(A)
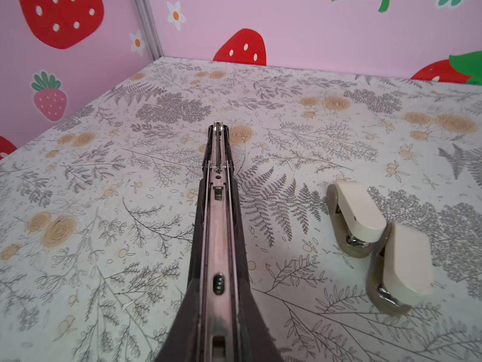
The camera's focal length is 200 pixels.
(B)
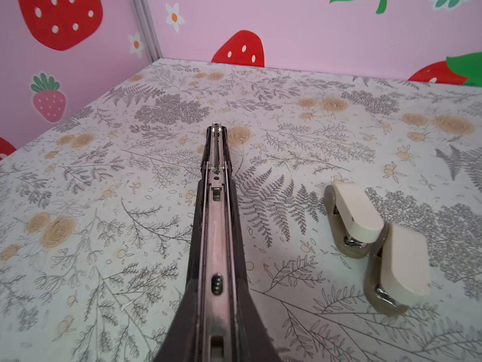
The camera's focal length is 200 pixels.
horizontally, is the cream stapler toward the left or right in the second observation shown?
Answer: right
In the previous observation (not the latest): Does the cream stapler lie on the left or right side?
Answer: right
